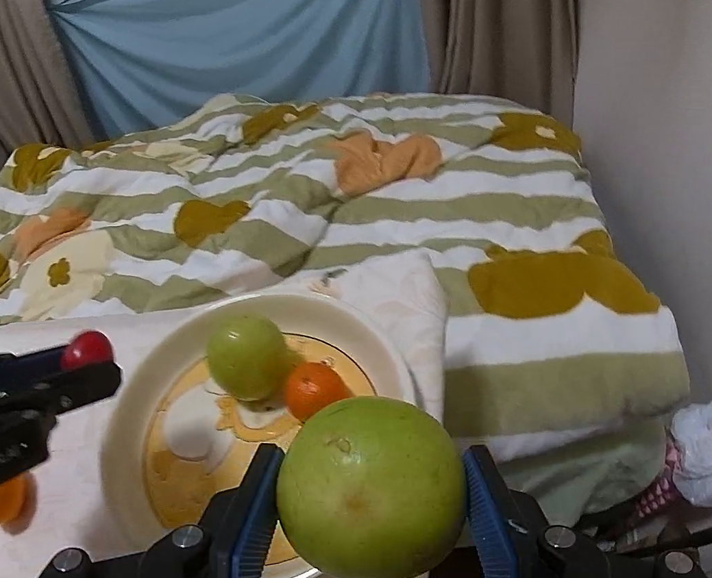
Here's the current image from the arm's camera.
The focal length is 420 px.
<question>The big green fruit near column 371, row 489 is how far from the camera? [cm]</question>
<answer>8.3 centimetres</answer>
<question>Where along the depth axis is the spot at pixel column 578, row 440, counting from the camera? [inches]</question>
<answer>14.8 inches</answer>
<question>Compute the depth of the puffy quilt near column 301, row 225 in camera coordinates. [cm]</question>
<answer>68.2 centimetres</answer>
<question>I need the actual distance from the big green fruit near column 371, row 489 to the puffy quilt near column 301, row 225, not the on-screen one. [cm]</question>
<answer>62.4 centimetres</answer>
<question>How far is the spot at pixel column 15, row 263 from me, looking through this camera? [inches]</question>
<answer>33.2 inches</answer>
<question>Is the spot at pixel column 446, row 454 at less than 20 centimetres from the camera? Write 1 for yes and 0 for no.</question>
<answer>1</answer>
